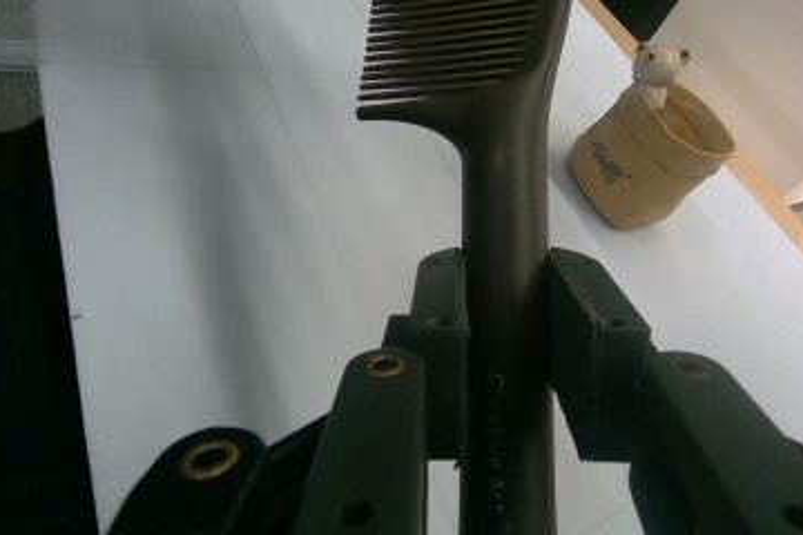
Question: Suppose the tan cup near (647,152) and the black comb near (462,54) trade spots. Would the tan cup near (647,152) then be the one farther right in the image?
Answer: No.

Question: If a card slides sideways across the lens and the black comb near (462,54) is still visible after the tan cup near (647,152) is hidden, which side did the card come from, left or right?
Answer: Right.

Question: A helper must lay a rope straight from the camera to one object. Which requires the longest rope, the tan cup near (647,152) or the black comb near (462,54)?
Answer: The tan cup.

